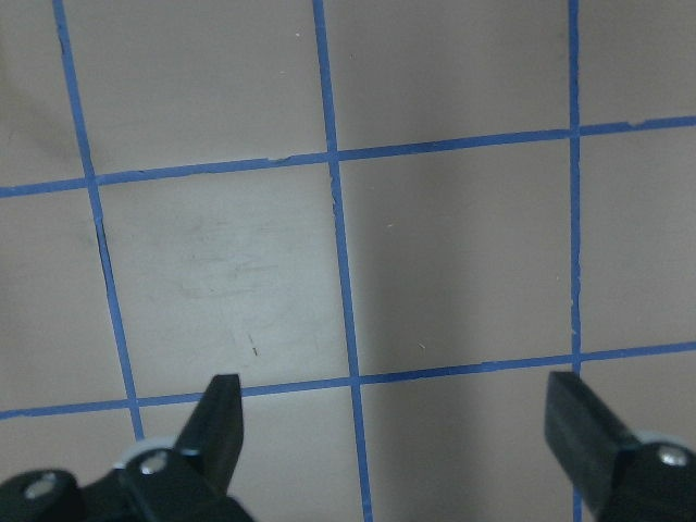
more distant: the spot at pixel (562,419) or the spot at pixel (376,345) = the spot at pixel (376,345)
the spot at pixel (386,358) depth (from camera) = 21.4 in
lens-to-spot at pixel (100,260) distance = 20.3 in
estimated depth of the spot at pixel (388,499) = 22.7 in
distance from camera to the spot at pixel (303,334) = 21.1 in
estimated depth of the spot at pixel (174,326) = 20.9 in
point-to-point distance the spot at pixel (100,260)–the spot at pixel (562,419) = 19.6 in
